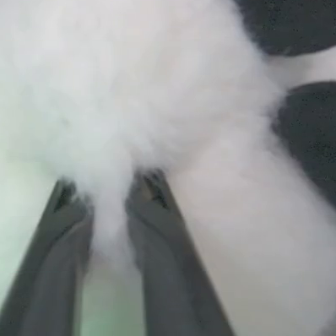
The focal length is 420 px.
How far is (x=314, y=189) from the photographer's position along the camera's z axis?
10.8 centimetres

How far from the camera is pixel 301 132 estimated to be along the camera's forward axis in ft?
0.335

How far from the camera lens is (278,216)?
0.340 feet

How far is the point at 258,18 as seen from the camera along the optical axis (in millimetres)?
92

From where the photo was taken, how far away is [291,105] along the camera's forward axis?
0.329 feet

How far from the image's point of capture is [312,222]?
10.8 centimetres

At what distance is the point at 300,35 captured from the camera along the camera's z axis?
0.303ft

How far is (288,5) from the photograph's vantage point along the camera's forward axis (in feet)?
0.295
